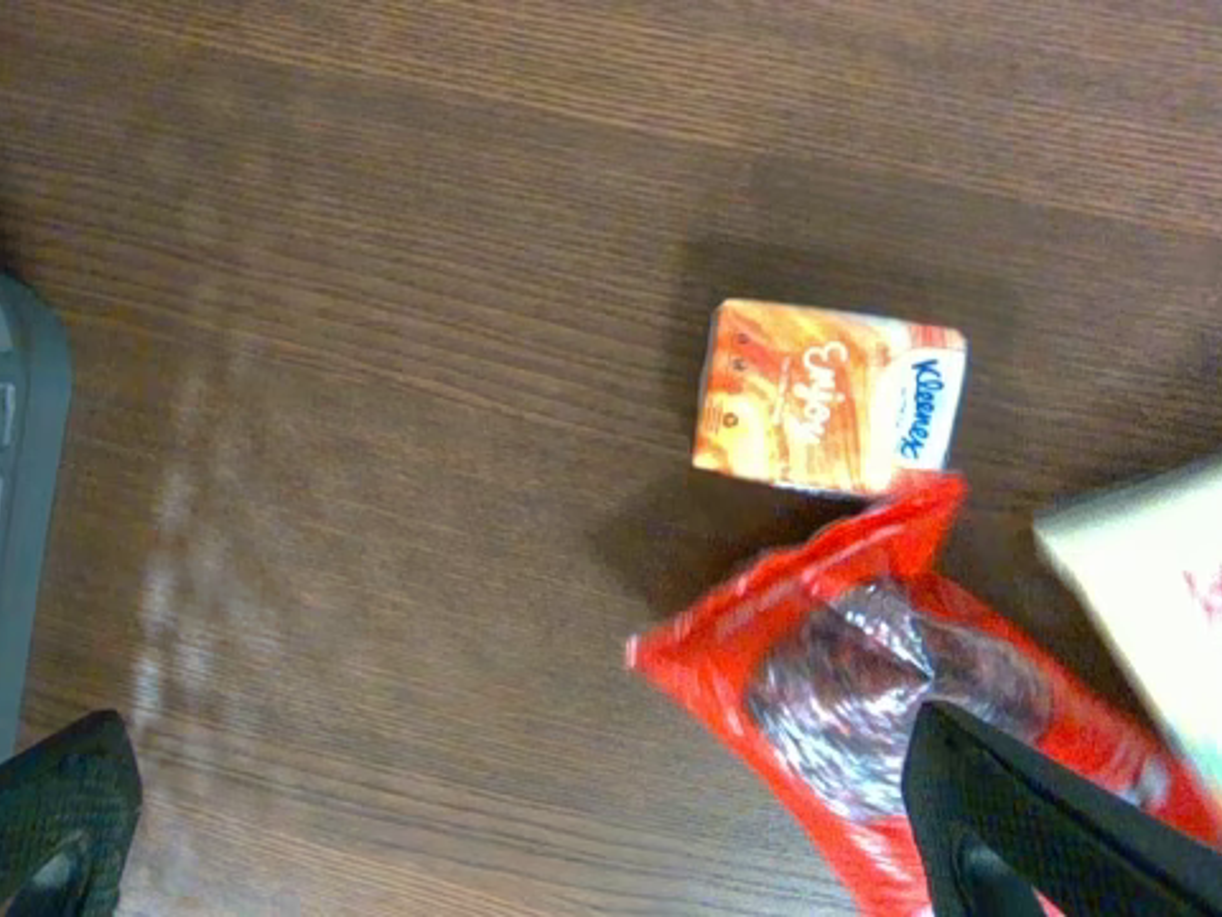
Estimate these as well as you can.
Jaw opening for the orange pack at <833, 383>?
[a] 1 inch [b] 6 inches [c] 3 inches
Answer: [c] 3 inches
